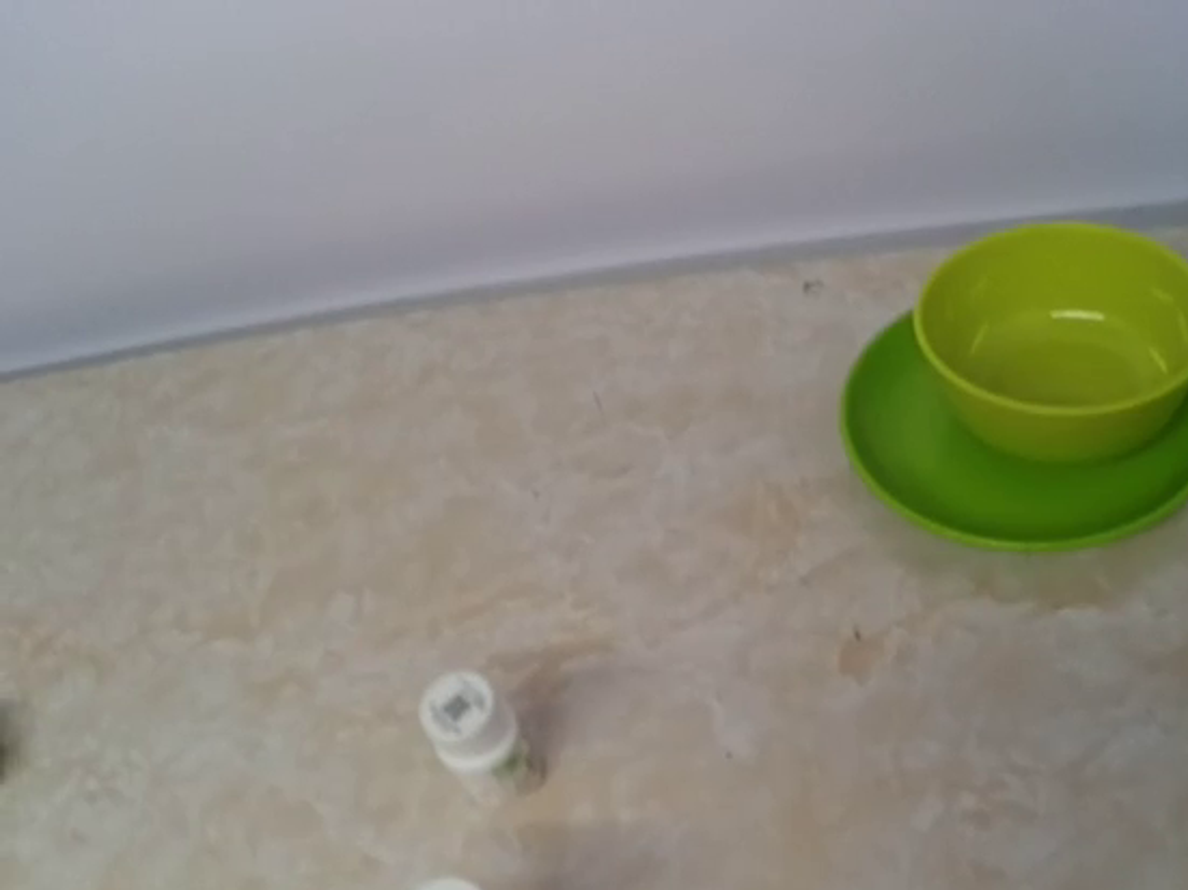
Prompt: In this picture, how far from the camera is the lime-green bowl near (1066,335)? A rough figure will do. Don't use digits.
Response: Four hundred forty-three millimetres

Prompt: Let me check the distance from the lime-green bowl near (1066,335) to the small white bottle near (466,720). A rough figure will do. Don't use digits.
Response: Two hundred eighty-seven millimetres

Prompt: The small white bottle near (466,720) — how wide is it in reality? A rough figure will do. Don't use digits.
Response: Twenty-nine millimetres

Prompt: Checking: how far is the small white bottle near (466,720) from my camera right now? A rough figure will do. Don't use digits.
Response: Three hundred forty-two millimetres

